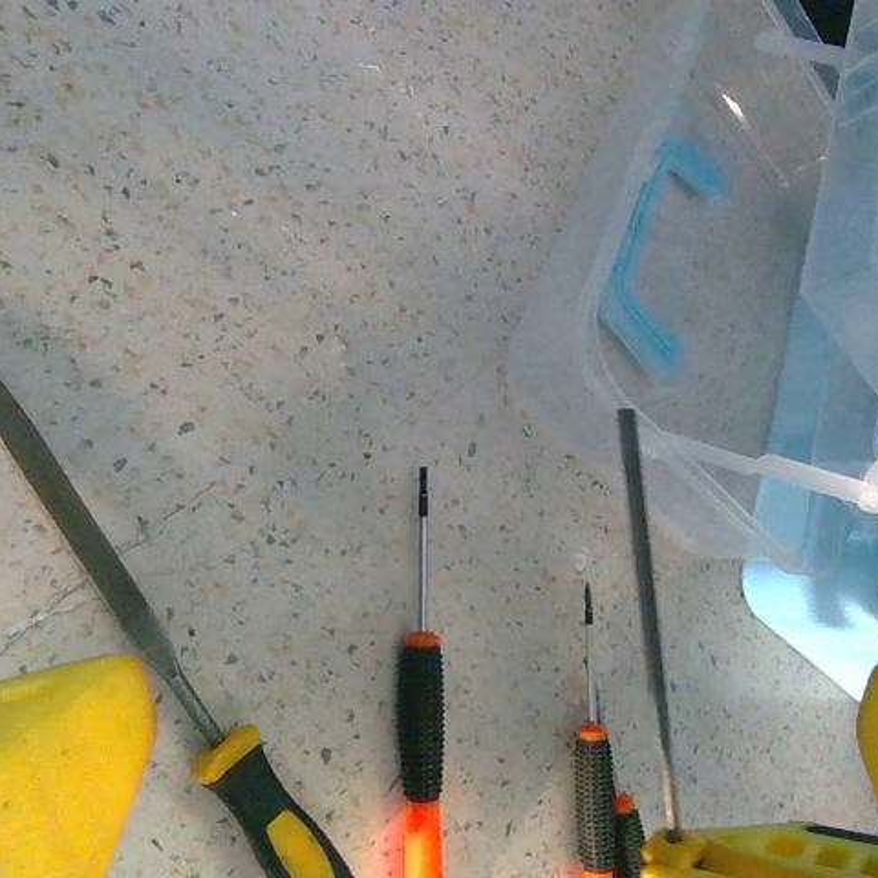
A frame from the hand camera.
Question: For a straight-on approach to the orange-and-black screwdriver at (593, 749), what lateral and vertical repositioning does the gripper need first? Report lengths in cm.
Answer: 3.1 cm right, then 13.5 cm down

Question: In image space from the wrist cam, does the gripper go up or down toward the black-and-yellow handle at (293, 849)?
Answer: down

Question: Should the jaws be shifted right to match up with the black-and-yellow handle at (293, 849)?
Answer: no

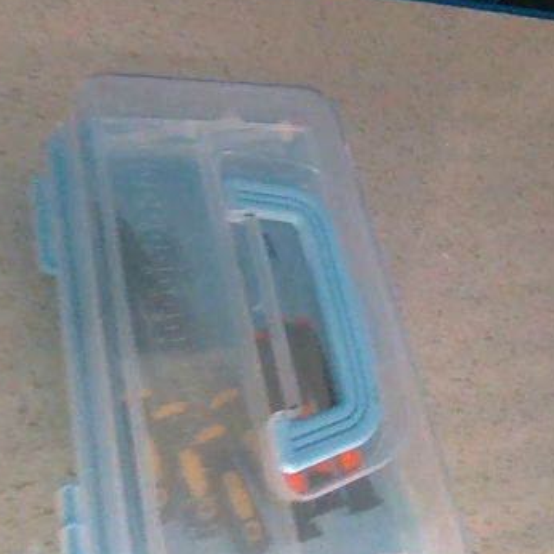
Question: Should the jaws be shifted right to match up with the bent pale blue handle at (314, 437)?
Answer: yes

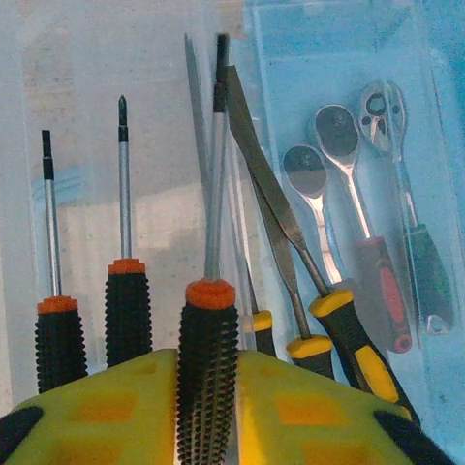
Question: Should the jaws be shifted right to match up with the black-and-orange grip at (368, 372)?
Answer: yes

